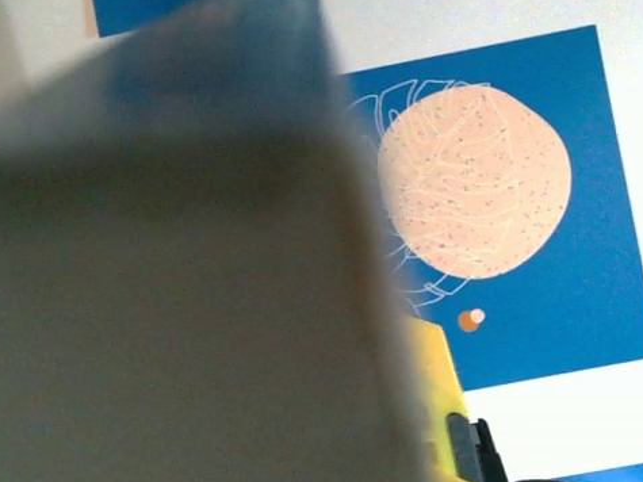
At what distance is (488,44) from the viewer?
678mm

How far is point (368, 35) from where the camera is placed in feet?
2.232

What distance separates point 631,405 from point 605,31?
0.458m

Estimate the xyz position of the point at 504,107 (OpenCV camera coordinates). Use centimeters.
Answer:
(22.4, -16.4, 67.4)

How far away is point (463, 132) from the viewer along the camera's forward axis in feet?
2.208

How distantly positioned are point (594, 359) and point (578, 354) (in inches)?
0.82

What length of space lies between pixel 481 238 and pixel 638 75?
277 mm

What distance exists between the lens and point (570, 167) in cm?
67.1

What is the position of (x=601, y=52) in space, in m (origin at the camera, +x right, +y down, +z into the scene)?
(0.343, -0.231, 0.677)

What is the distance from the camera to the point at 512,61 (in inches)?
26.65

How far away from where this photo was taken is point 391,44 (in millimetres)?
679

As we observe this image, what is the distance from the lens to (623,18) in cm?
67.9

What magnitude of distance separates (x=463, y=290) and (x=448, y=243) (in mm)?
61

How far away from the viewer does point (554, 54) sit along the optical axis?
2.222 ft

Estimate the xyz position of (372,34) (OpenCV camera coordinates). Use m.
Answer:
(0.063, -0.258, 0.680)

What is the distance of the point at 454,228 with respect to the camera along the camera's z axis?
66.7cm

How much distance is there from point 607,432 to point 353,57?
55.7 centimetres

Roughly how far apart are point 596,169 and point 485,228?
6.02 inches
